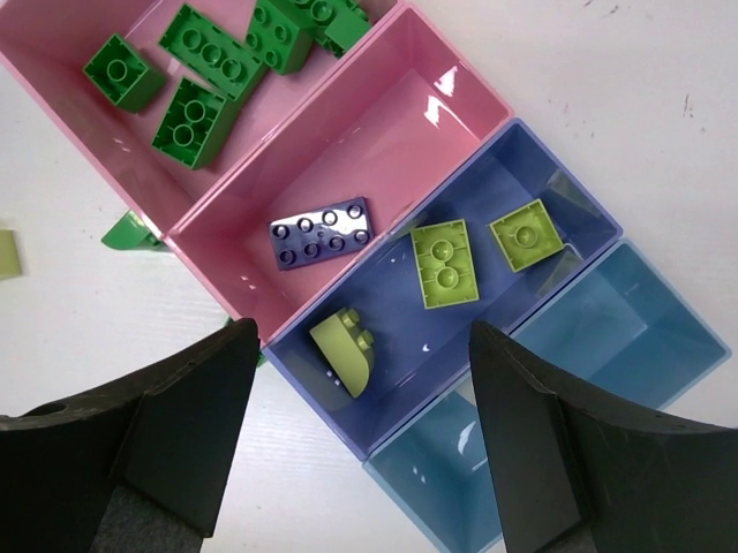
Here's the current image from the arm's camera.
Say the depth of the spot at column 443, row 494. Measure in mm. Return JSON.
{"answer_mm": 254}

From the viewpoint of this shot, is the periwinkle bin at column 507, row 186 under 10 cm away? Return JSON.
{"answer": false}

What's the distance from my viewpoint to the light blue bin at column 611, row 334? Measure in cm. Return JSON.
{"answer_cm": 27.2}

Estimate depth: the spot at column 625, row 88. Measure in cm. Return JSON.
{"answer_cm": 27.1}

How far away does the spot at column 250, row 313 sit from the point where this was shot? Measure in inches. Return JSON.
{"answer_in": 9.1}

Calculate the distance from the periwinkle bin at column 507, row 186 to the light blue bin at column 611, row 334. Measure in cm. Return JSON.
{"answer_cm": 11.0}

